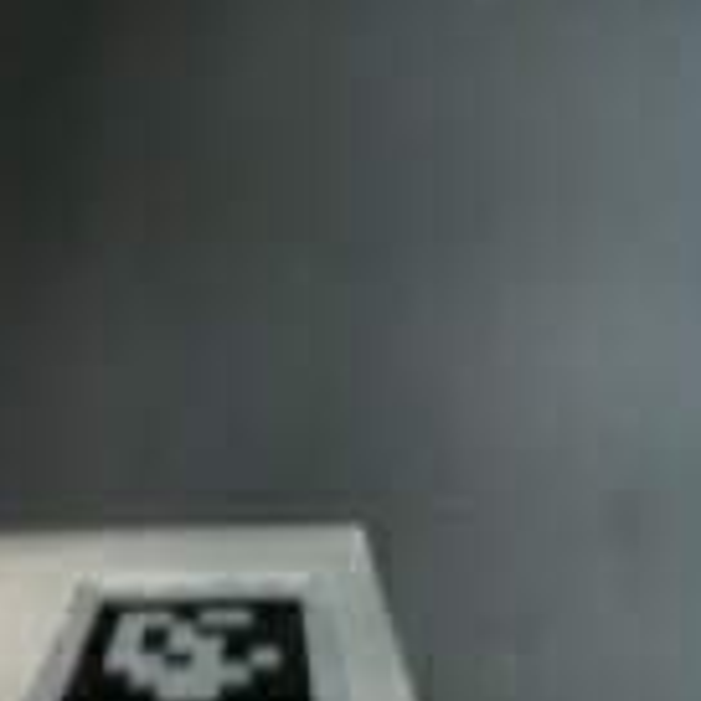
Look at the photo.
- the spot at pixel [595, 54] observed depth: 16.1 centimetres
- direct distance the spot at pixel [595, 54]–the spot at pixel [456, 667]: 7.7 centimetres
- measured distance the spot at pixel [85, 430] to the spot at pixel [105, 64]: 4.0 centimetres
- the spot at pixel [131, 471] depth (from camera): 15.8 centimetres
